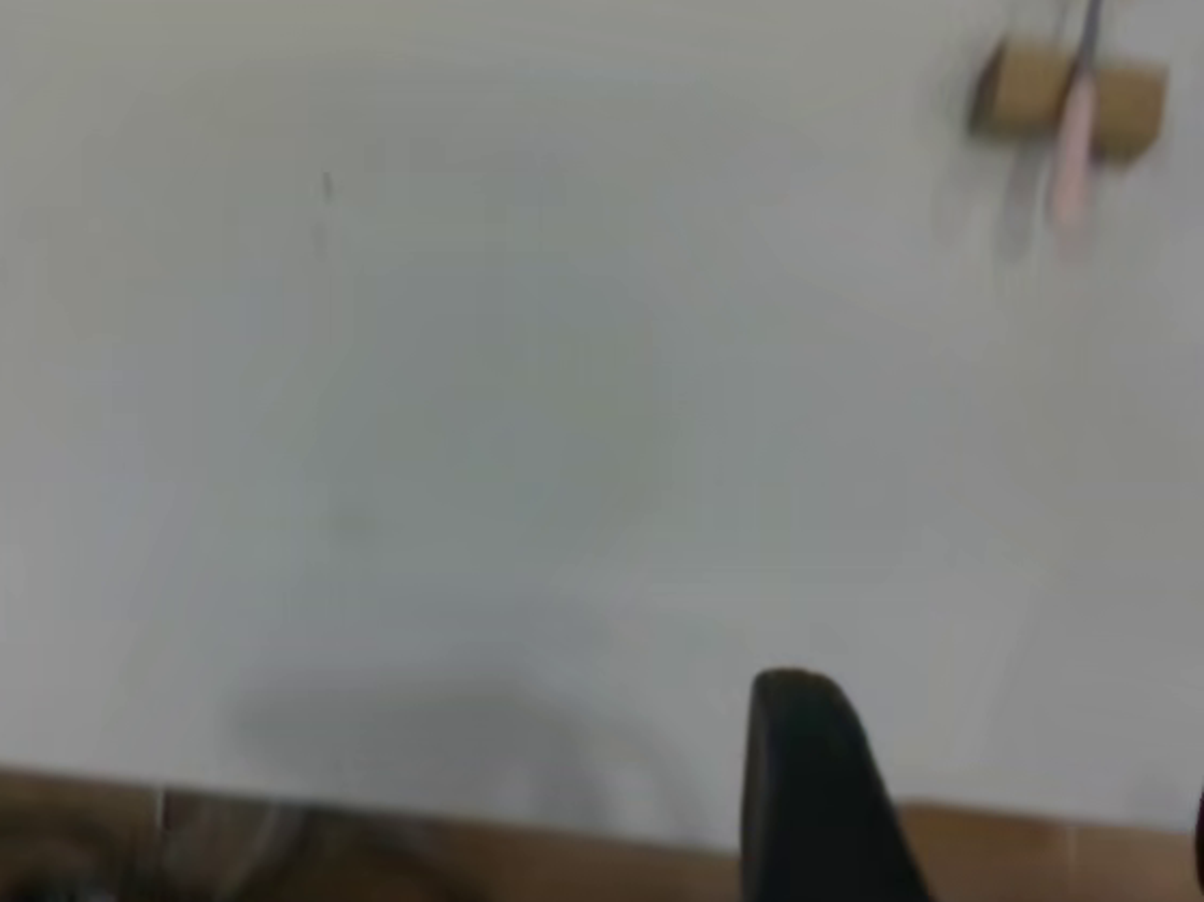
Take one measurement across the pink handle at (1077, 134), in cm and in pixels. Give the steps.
Actual size: about 5.4 cm
Edge pixels: (1064, 227), (1086, 74)
Size in the image = sqrt((1086 - 1064)^2 + (227 - 74)^2) = 155 px
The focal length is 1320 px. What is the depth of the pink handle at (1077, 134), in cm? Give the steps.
Distance from the camera = focal length * actual size / size in the image = 1320 * 5.4 / 155 = 46.0 cm
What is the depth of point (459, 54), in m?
0.51
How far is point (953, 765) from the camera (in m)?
0.45
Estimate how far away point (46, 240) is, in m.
0.49
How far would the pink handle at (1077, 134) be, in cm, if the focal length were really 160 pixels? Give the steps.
Distance from the camera = focal length * actual size / size in the image = 160 * 5.4 / 155 = 5.6 cm
